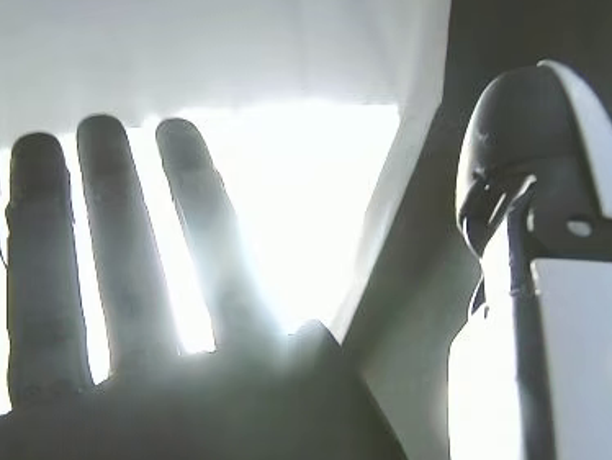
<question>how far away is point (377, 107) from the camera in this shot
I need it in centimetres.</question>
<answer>61.6</answer>
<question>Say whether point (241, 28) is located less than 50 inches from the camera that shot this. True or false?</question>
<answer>True</answer>
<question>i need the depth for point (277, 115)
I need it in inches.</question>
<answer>21.3</answer>
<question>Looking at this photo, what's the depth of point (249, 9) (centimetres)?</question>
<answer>48.0</answer>
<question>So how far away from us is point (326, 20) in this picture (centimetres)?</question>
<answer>53.2</answer>
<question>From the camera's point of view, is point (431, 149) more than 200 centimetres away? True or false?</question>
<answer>False</answer>
